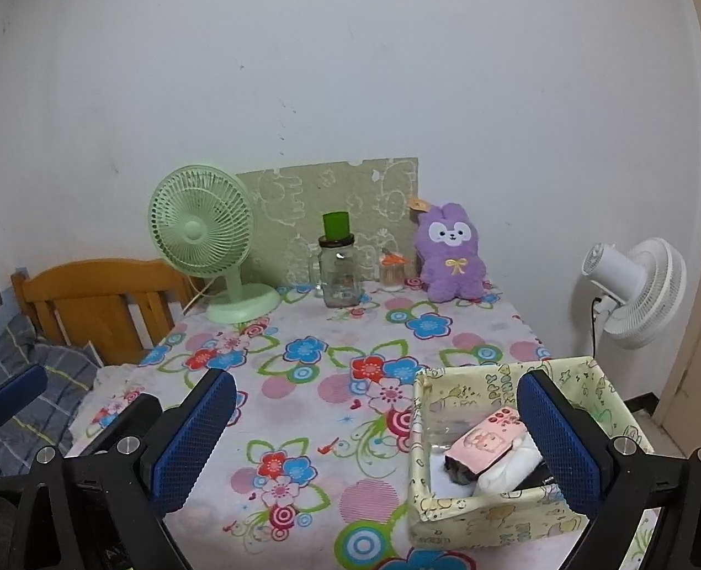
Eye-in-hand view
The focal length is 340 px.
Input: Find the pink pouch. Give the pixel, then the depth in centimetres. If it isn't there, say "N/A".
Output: <488, 441>, 25.4 centimeters
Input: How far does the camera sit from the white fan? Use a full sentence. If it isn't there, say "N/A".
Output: The camera is separated from the white fan by 59.1 centimeters.
